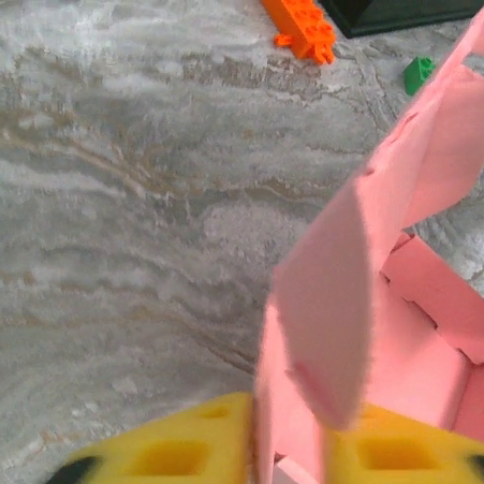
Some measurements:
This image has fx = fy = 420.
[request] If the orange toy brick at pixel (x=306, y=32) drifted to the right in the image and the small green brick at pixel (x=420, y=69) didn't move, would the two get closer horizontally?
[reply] yes
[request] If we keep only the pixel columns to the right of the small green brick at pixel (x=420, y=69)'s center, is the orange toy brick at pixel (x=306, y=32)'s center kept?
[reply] no
